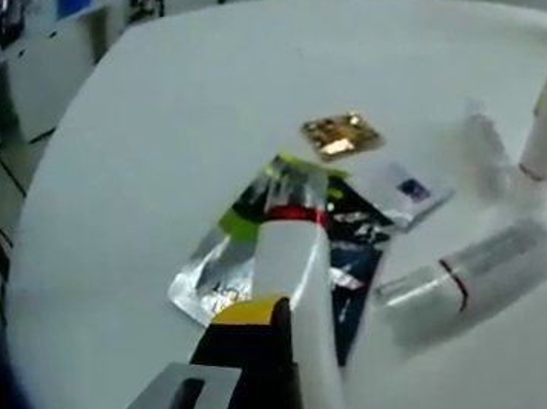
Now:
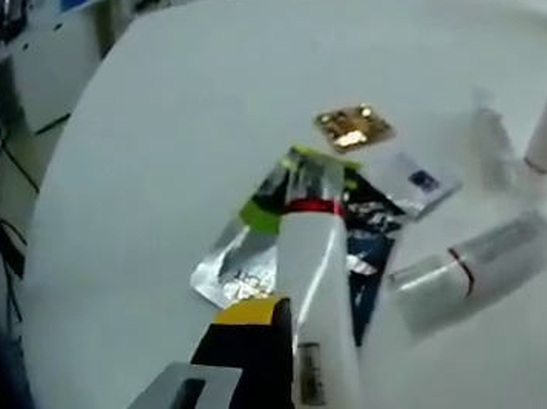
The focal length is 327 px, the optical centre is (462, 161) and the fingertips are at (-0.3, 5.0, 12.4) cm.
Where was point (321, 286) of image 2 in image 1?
[301, 301]
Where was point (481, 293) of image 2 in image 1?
[476, 307]
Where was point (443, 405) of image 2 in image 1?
out of view
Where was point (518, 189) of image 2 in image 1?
[512, 196]
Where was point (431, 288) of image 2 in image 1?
[422, 302]
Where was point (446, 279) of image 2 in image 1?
[438, 293]
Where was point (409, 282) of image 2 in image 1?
[398, 296]
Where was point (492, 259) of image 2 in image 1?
[487, 271]
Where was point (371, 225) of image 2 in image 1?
[358, 237]
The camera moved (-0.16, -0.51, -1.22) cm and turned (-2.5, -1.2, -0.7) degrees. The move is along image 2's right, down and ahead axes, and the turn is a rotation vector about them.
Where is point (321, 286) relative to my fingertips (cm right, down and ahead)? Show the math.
Same point in image 1: (301, 301)
Lens distortion: too large to triangulate
Depth by eye ≈ 13.8 cm
Right of the camera ≈ -6.8 cm
Down from the camera ≈ 6.0 cm
From the fingertips = (right, down, depth) − fingertips = (-6.8, 6.0, 13.8) − (-0.3, 5.0, 12.4) = (-6.5, 1.0, 1.4) cm
If I closed now, would that point be between the fingertips? no
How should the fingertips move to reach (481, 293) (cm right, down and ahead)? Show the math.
Same point in image 1: (476, 307)
Lens distortion: small
Corrected for the turn = (476, 307) rotated by (2.5, 1.2, 0.7) degrees = (481, 291)
Parallax in y = 291 − 293 = -2 px, too small to triangulate
Depth by eye ≈ 19.1 cm
Right of the camera ≈ 1.2 cm
Down from the camera ≈ 8.2 cm
From the fingertips = (right, down, depth) − fingertips = (1.2, 8.2, 19.1) − (-0.3, 5.0, 12.4) = (1.5, 3.2, 6.7) cm
If I closed now, would that point be between the fingertips? no
